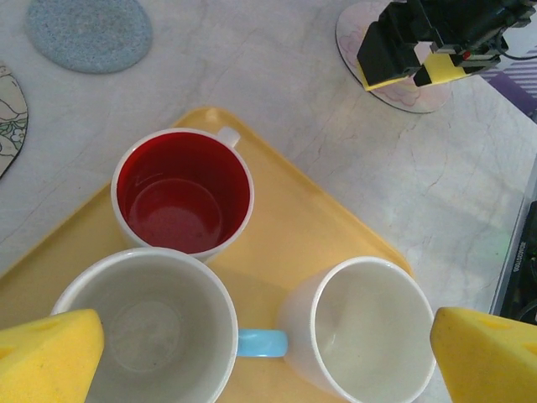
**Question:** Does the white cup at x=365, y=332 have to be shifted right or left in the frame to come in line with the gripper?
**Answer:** Left

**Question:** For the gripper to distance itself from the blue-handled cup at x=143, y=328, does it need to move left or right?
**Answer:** Right

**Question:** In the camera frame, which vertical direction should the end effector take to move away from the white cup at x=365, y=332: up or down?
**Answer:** Up

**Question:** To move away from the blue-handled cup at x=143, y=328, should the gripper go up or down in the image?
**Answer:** Up

